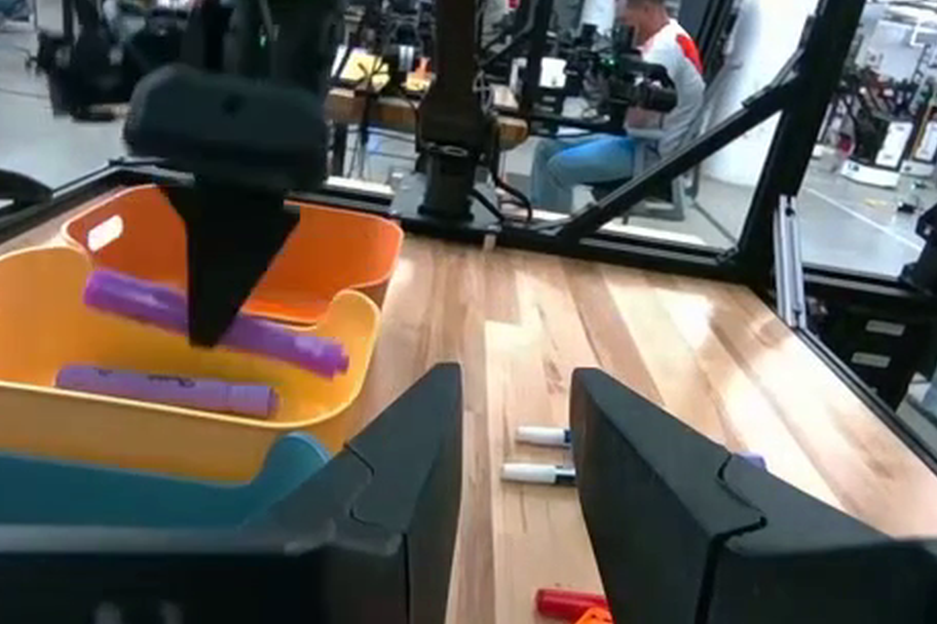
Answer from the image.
Q1. State the lateral offset of the yellow-orange bin at [13, 310] with respect to the gripper tips.
A. 267 mm to the right
B. 267 mm to the left
A1. B

Q2. How far to go forward till I'm level with the yellow-orange bin at [13, 310]?
A. 244 mm
B. 149 mm
A2. A

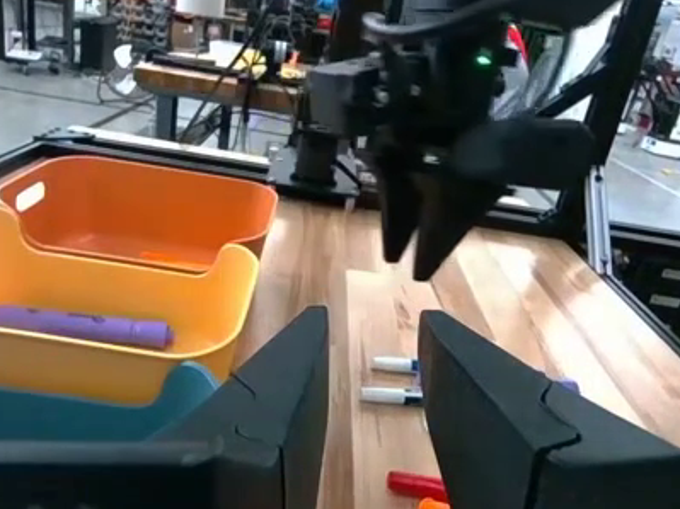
Q3. State the lateral offset of the purple marker at [79, 325] with respect to the gripper tips.
A. 180 mm to the left
B. 180 mm to the right
A3. A

Q4. How far to go forward till I'm level with the yellow-orange bin at [92, 368]?
A. 132 mm
B. 93 mm
A4. A

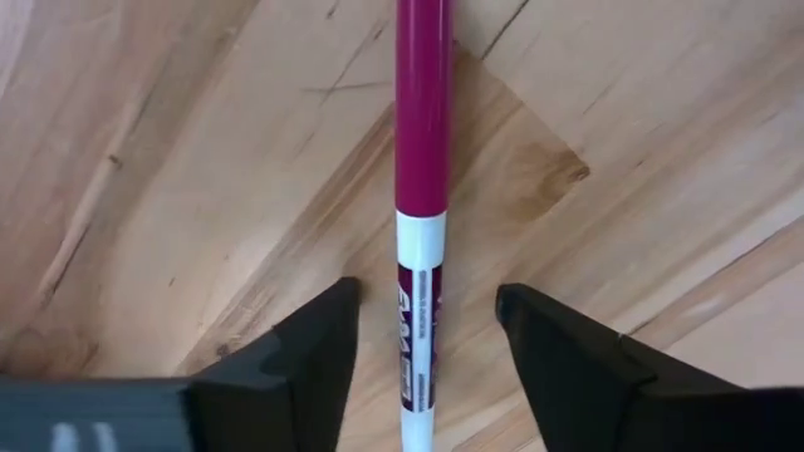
Q5. State the lateral offset of the magenta marker at [423, 151] with respect to the gripper tips. Measure in millimetres.
A5. 7 mm to the left

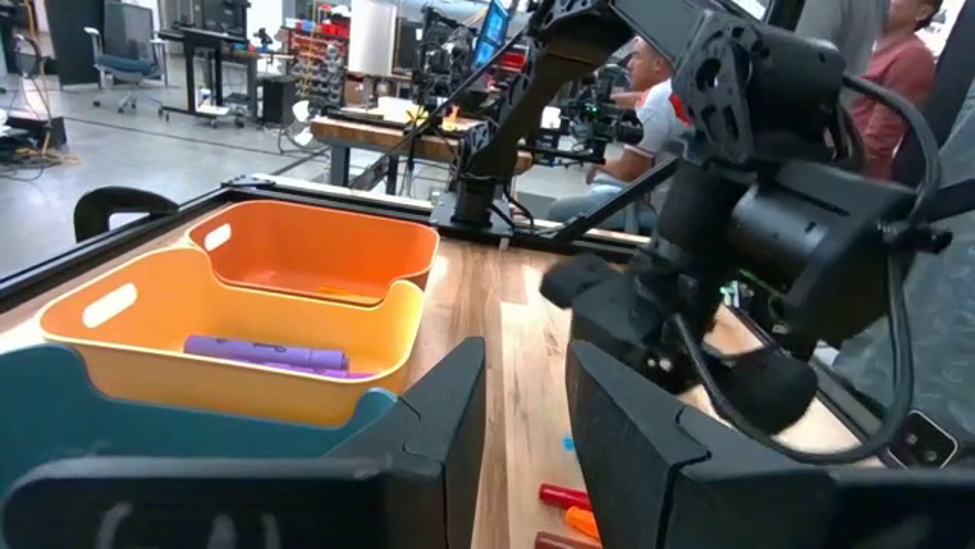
Q6. State the lateral offset of the purple marker at [268, 354] with respect to the gripper tips.
A. 173 mm to the left
B. 173 mm to the right
A6. A

